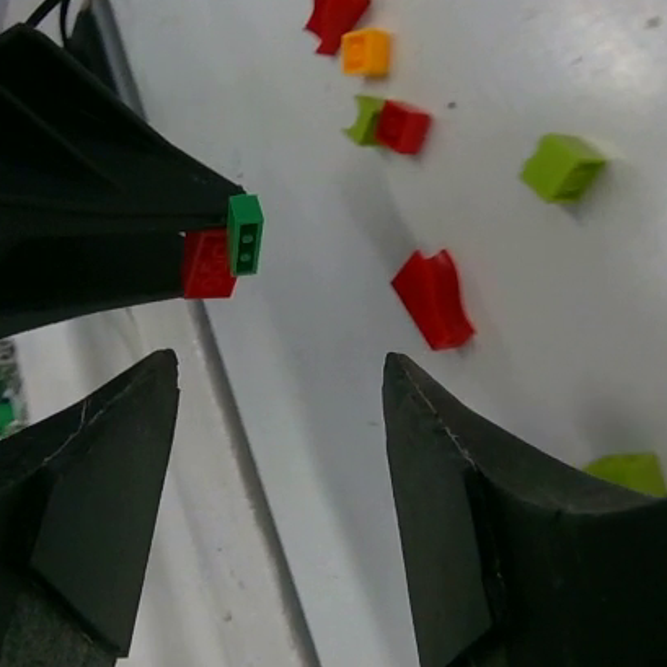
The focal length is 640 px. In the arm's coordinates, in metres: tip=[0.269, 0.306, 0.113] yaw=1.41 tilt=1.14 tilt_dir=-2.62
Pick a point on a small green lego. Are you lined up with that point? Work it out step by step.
Small green lego: at (566, 165)
Spot straight below the gripper: (539, 326)
Offset right in the picture ≈ 0.017 m
Offset up in the picture ≈ 0.049 m
Picture right, in the arm's axes = (cos(yaw), sin(yaw)) = (cos(1.41), sin(1.41)) = (0.160, 0.987)
Picture up, in the arm's axes = (-sin(yaw), cos(yaw)) = (-0.987, 0.160)
Move = offset right × picture right + offset up × picture up = 0.017 × (0.160, 0.987) + 0.049 × (-0.987, 0.160) = (-0.046, 0.025) m
Goal = tip + move = (0.269, 0.306) + (-0.046, 0.025) = (0.223, 0.331) m
Distance to move = √((-0.046)² + 0.025²) = 0.052 m
Lined up (within 0.02 m)? 0.052 ≥ 0.02, so no
